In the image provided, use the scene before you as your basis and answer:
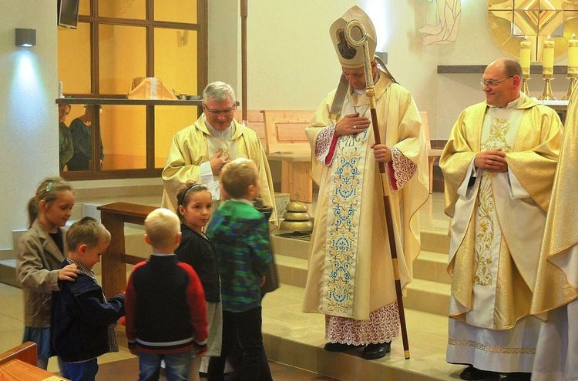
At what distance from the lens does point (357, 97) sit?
4797 mm

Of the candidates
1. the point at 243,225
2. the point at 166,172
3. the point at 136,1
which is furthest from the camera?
the point at 136,1

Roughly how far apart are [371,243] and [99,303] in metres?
1.75

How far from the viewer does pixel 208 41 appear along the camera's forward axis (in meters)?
10.3

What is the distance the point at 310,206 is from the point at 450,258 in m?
4.30

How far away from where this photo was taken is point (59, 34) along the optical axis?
31.4ft

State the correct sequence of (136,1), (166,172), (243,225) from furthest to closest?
(136,1) → (166,172) → (243,225)

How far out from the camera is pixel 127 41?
33.0ft

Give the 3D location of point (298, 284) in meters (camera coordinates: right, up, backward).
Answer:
(0.07, -0.72, -6.70)

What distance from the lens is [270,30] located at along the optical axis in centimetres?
987

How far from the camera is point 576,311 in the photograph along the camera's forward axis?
12.7ft

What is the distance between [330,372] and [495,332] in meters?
1.05

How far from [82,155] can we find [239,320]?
6.28 meters

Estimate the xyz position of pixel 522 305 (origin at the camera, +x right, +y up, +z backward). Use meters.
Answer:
(1.13, -0.56, -4.23)

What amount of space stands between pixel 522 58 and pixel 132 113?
5130 millimetres

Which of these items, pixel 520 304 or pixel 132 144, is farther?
pixel 132 144

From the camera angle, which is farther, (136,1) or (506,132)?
(136,1)

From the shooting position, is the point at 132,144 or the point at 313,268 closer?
the point at 313,268

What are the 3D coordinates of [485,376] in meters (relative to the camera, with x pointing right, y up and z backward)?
(0.97, -0.92, -4.31)

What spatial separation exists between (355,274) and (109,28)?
623cm

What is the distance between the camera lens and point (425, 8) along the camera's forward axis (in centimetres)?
1120

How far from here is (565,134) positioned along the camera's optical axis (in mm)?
3898

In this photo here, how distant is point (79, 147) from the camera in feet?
31.7
